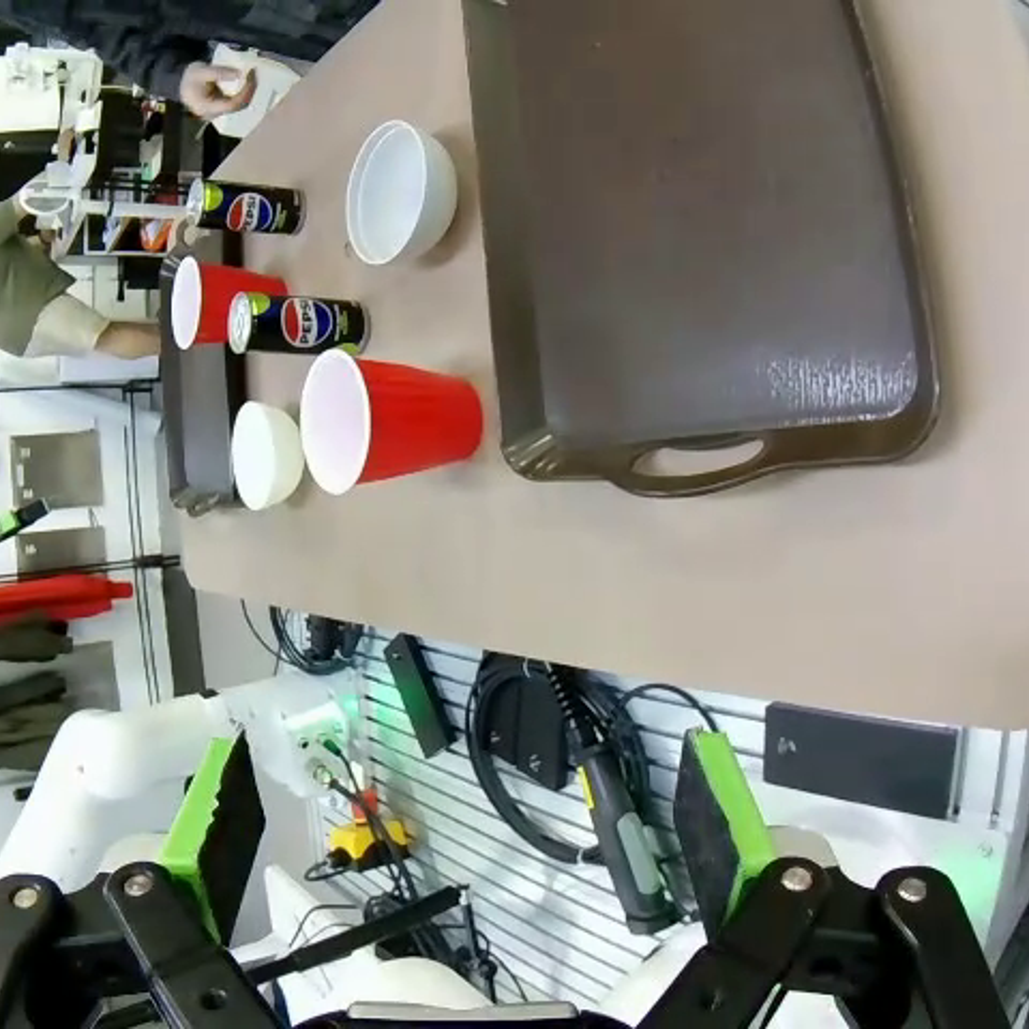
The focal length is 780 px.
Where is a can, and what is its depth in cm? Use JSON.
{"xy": [266, 322], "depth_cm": 61.4}
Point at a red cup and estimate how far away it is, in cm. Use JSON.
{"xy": [382, 419], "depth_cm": 49.3}
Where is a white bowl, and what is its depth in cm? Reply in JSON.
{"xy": [391, 176], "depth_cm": 59.9}
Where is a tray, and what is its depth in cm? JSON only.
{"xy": [706, 284], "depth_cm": 39.4}
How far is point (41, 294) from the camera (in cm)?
288.8
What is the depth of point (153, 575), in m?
4.32
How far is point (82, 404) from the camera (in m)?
3.99
